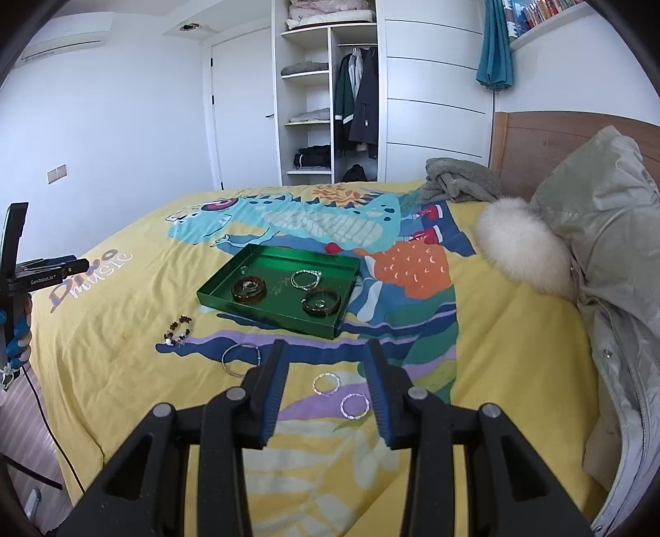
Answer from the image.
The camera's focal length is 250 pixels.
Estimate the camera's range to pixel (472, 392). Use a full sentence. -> In this image, the depth of pixel (472, 392) is roughly 216 millimetres.
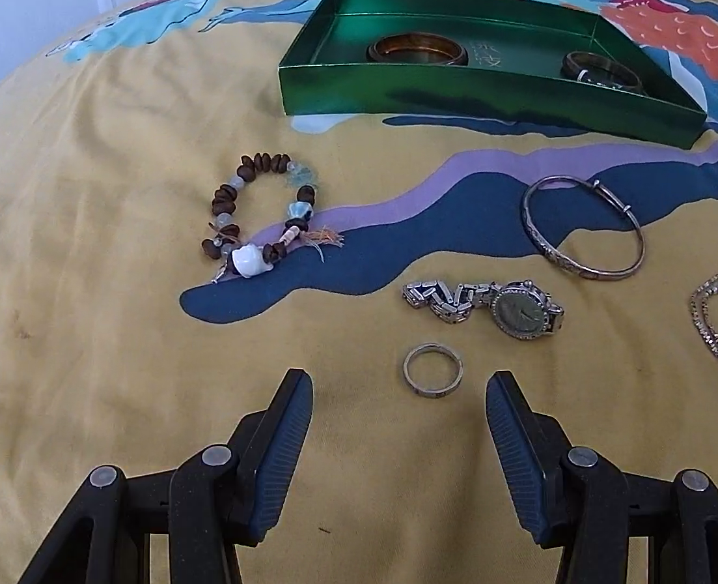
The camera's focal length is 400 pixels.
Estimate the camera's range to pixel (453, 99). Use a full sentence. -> In this image, the depth of pixel (453, 99) is roughly 216 millimetres.
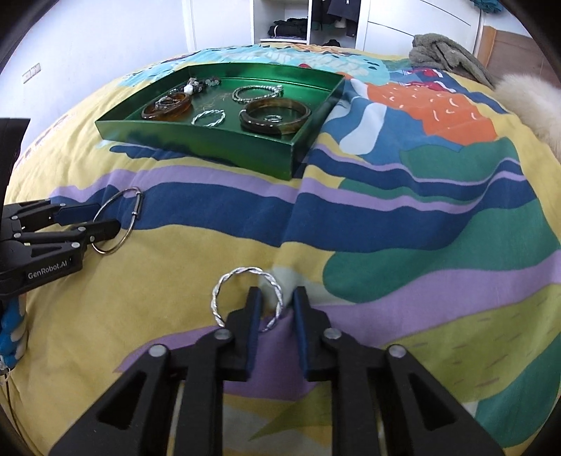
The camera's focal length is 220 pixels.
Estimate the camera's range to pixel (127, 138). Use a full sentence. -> In this image, the depth of pixel (127, 138) is roughly 192 millimetres.
